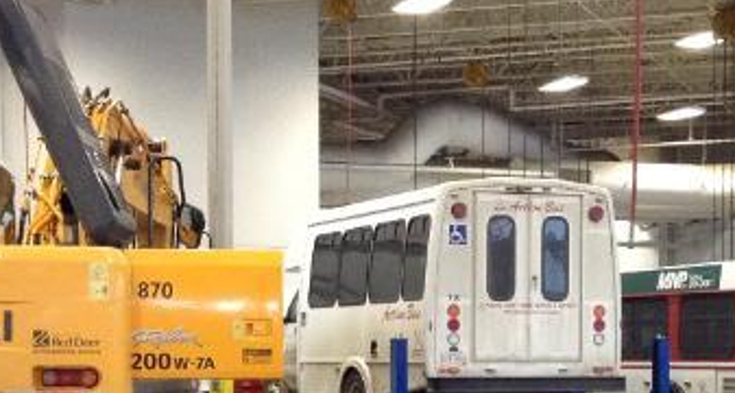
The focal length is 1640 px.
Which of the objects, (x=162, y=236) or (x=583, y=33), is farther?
(x=583, y=33)

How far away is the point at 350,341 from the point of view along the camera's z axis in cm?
1719

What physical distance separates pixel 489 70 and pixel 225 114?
21.0m

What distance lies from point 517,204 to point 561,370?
5.13 feet

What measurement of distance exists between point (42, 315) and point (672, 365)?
1264 cm

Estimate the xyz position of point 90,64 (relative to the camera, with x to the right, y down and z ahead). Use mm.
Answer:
(-4411, -2101, 25789)

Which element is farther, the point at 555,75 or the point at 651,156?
the point at 651,156

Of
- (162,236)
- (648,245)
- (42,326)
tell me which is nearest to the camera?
(42,326)

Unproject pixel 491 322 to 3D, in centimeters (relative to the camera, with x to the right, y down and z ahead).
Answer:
(112, 114, 1511)

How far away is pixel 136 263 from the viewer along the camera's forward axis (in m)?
10.6

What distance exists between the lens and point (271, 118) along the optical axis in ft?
89.6

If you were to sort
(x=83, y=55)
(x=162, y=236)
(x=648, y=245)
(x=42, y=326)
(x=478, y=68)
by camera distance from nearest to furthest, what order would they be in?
(x=42, y=326) < (x=162, y=236) < (x=83, y=55) < (x=478, y=68) < (x=648, y=245)

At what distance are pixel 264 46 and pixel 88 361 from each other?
18.1 meters

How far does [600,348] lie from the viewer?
1553 cm

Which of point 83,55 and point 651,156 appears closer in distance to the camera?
point 83,55

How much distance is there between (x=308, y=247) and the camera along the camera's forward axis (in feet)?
61.4

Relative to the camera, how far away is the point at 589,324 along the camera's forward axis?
611 inches

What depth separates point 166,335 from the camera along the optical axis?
1050cm

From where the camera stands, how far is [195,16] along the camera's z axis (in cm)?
2698

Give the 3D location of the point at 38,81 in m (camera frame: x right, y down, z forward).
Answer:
(-2.35, -0.82, 11.53)

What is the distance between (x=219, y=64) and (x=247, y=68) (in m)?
11.8

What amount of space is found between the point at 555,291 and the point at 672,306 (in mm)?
6499

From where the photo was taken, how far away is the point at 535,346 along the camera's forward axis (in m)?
15.3
